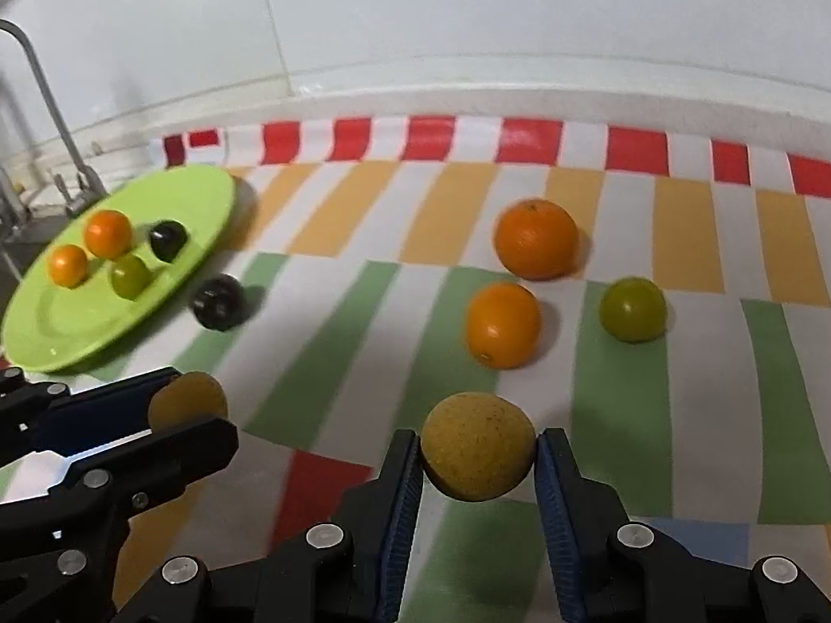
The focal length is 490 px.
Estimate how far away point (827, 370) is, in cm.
18.4
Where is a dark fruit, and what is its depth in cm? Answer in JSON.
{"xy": [221, 300], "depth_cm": 22.8}
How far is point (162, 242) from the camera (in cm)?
26.9
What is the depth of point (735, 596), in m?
0.063
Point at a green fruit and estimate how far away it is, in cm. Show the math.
Pixel: (632, 307)
Edges: (600, 309), (667, 309)
Size in pixels = 667 − 600 = 67 px
Actual size ≈ 2.9 cm
Depth = focal length × actual size / size in pixels = 490 × 2.9 / 67 = 21.2 cm
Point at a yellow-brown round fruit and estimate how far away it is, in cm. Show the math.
Pixel: (477, 440)
Edges: (421, 442), (533, 452)
Size in pixels = √((533 − 421)² + (452 − 442)²) = 112 px
Actual size ≈ 2.7 cm
Depth = focal length × actual size / size in pixels = 490 × 2.7 / 112 = 11.8 cm
